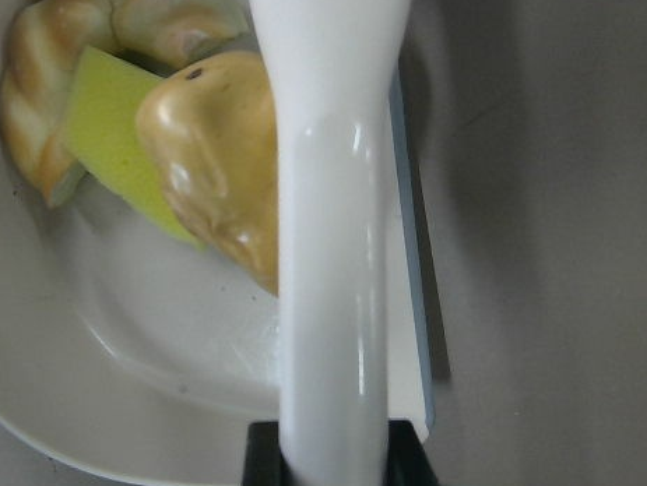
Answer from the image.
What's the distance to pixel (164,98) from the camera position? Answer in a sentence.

In this image, the depth of pixel (164,98) is roughly 197 millimeters.

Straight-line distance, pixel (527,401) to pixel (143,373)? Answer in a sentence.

The distance of pixel (527,401) from pixel (143,373) is about 161 millimeters.

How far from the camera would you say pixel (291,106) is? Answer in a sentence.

Pixel (291,106) appears at a camera distance of 143 millimeters.

